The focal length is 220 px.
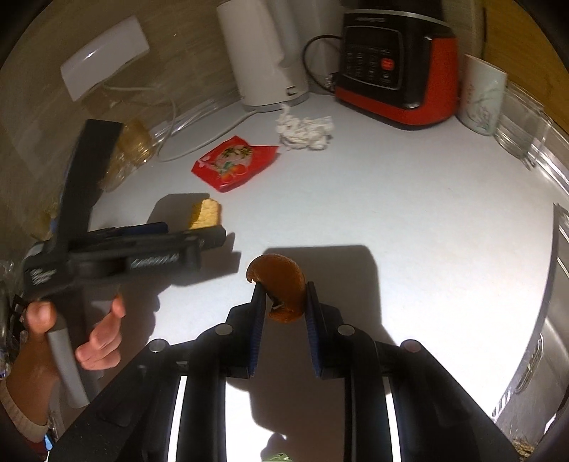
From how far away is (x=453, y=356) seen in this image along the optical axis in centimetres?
10.8

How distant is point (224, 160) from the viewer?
0.281 m

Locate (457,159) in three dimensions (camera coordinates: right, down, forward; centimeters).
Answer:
(23.8, -10.1, 21.7)

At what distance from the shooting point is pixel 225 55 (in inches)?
15.17

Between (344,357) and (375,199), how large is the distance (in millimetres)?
178

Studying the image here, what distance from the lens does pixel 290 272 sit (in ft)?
0.378

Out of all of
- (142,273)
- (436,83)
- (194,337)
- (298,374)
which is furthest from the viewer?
(436,83)

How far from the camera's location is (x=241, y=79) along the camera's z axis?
345 mm

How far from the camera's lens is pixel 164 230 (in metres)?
0.225

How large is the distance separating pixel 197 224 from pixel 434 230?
24.1 cm

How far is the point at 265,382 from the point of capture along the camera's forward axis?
0.133 metres

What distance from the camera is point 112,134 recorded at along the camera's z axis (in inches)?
3.70

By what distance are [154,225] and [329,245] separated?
18.7 cm

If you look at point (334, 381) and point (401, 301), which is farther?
point (401, 301)

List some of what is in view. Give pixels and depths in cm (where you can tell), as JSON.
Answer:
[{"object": "pale patterned cup", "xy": [482, 96]}, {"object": "appliance", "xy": [394, 60], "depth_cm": 20.0}, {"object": "kettle", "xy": [260, 53], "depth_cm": 28.4}, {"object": "wrapper", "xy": [233, 161], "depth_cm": 27.4}, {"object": "bread", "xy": [206, 214], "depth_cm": 22.9}]

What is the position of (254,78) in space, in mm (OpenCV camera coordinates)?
(-54, -287, 329)

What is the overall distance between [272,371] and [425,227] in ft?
0.598

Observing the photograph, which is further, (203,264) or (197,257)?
(203,264)
